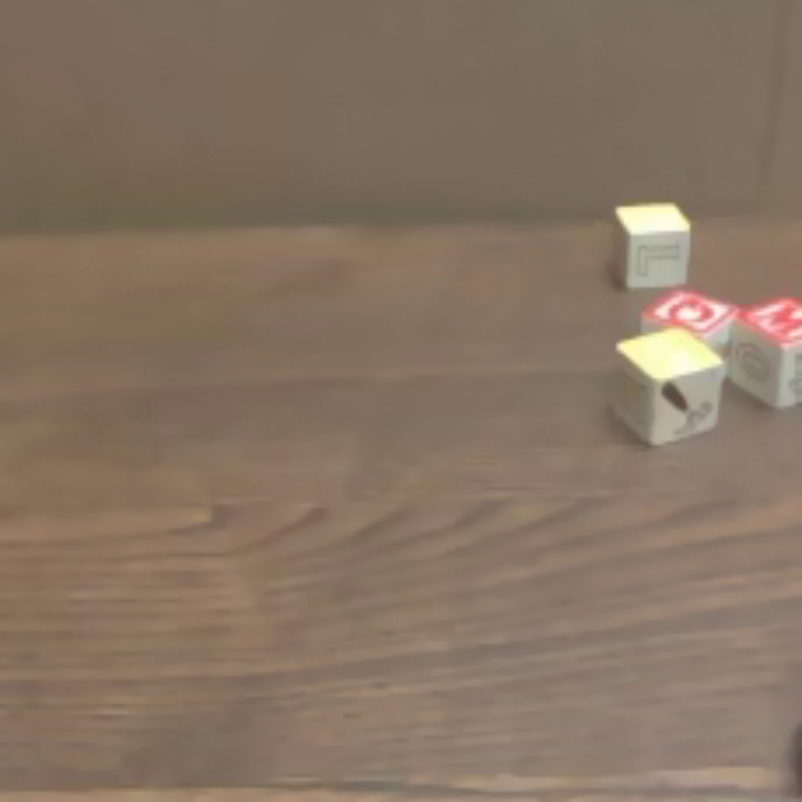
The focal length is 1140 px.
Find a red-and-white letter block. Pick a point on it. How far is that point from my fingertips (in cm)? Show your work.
Where the fingertips would meet: pixel (449, 772), depth ≈ 9.5 cm
Red-and-white letter block: pixel (786, 334), depth ≈ 43.3 cm
Forward = object depth − fingertip depth = 43.3 − 9.5 = 33.8 cm
Right of the fingertips ≈ 12.5 cm
Down from the fingertips ≈ -4.7 cm
Distance = √(forward² + right² + down²) = √(33.8² + 12.5² + (-4.7)²) = 36.3 cm
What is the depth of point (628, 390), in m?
0.43
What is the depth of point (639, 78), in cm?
58.3
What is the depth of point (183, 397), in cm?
46.5
